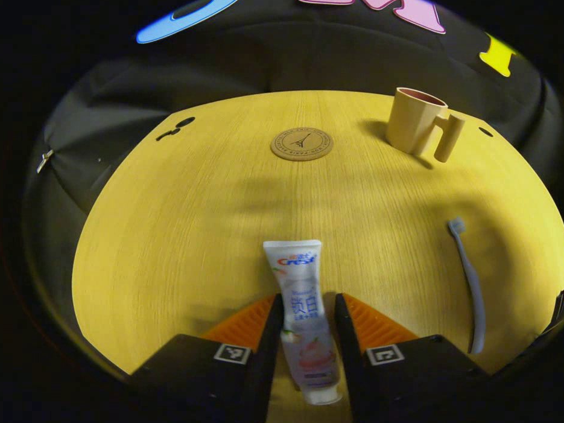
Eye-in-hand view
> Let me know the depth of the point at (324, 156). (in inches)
~9.7 in.
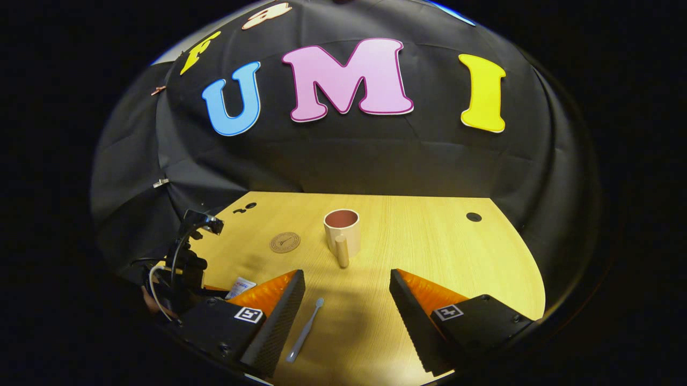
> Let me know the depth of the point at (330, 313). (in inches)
~9.4 in.
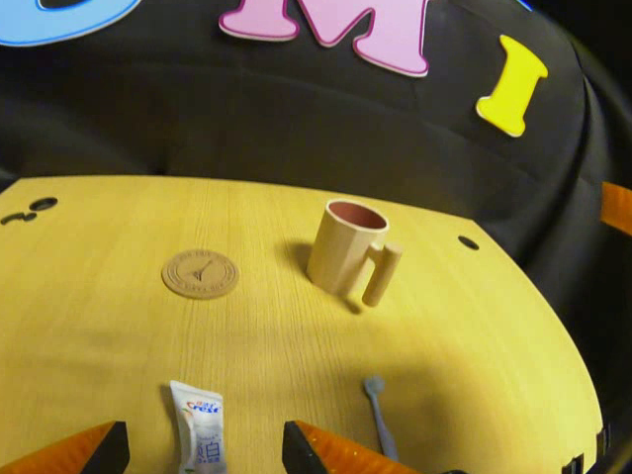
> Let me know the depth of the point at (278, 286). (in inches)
~14.3 in.
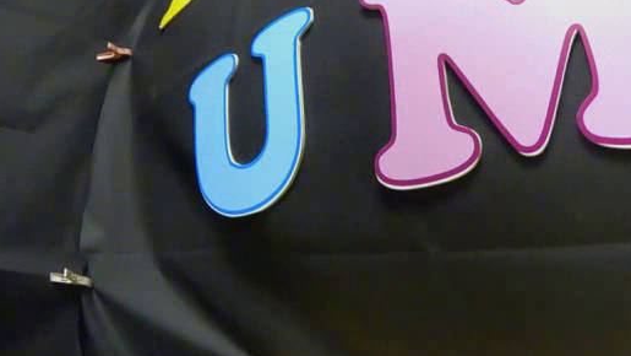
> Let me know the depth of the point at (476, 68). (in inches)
~13.3 in.
